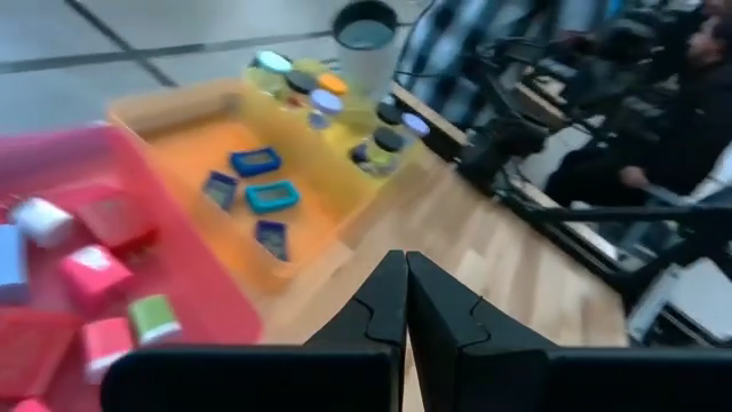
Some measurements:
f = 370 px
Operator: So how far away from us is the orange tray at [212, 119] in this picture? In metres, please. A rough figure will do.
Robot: 0.51
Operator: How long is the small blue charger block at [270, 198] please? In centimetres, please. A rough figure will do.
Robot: 6
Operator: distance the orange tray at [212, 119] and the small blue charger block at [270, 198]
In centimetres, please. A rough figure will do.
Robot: 16
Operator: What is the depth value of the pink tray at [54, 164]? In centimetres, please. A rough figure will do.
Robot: 34
